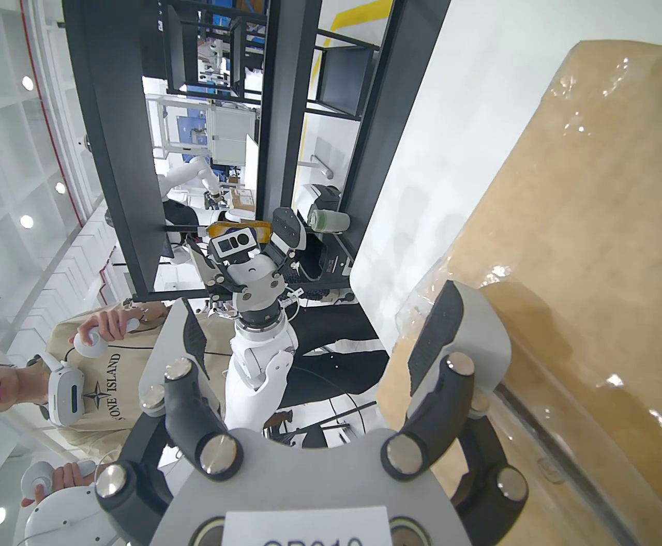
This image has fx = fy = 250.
<question>Which is nearer in depth, the point at (431, 213) or the point at (206, 422)? Answer in a sentence.</question>
<answer>Checking the point at (431, 213) against the point at (206, 422), the one with less depth is the point at (206, 422).</answer>
<question>Tell me whether the point at (237, 399) is closer to the camera than the point at (425, 88). (Y/N)</question>
<answer>N</answer>
<question>the camera and the point at (253, 391) more than 20 centimeters apart? (Y/N)</question>
<answer>Y</answer>
